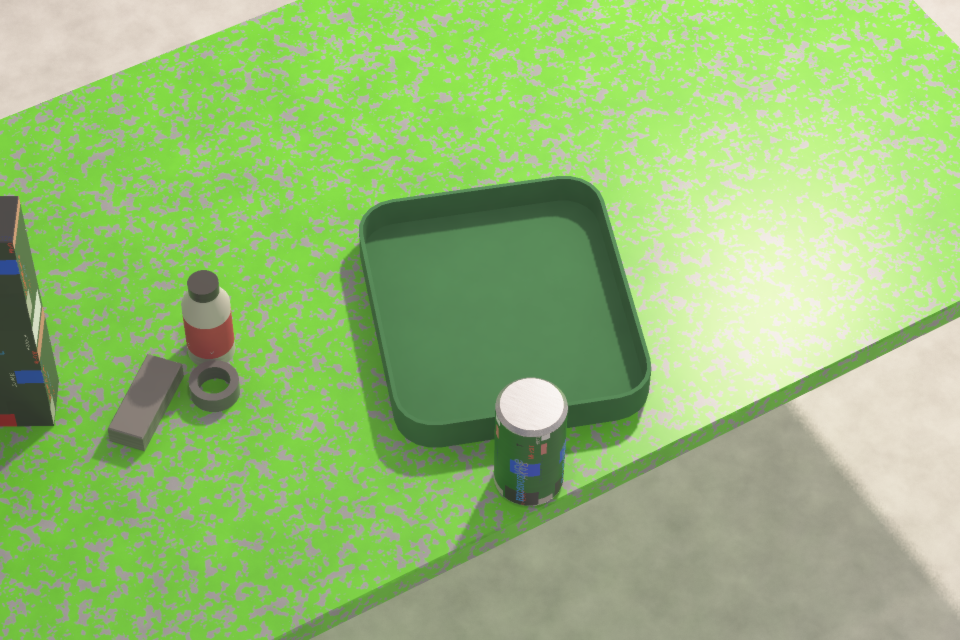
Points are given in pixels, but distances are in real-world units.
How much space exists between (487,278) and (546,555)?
0.655m

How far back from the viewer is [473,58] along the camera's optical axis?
2636mm

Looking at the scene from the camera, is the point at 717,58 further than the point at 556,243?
Yes

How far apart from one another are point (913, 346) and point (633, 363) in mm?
927

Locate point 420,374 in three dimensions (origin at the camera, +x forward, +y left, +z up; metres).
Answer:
(2.372, 0.058, -0.053)

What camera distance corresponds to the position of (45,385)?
2.284 meters

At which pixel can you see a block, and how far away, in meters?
(145, 402), 2.324 meters

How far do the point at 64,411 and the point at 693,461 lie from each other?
1.011m

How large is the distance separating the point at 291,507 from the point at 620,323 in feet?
1.260

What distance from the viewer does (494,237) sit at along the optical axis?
2479 mm

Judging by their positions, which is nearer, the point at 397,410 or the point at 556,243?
the point at 397,410

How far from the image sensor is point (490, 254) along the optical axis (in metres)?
2.465

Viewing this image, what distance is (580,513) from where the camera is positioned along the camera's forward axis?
3044 millimetres

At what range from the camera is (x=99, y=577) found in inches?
87.85

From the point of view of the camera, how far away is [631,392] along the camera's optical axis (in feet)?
7.608

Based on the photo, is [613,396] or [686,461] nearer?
[613,396]

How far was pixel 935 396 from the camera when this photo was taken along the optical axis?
124.37 inches

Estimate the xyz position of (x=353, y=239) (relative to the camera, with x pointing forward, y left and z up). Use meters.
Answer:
(2.479, 0.129, 0.082)
